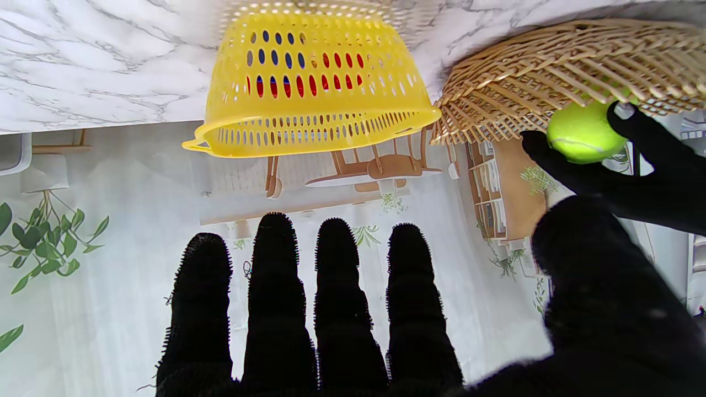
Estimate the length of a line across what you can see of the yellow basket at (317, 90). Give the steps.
Real size ≈ 12.7 cm
Edges: (209, 89), (417, 72)
Apparent size = √((417 − 209)² + (89 − 72)²) = 209 px
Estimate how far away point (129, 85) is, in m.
0.261
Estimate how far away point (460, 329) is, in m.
0.803
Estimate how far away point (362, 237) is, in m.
0.711
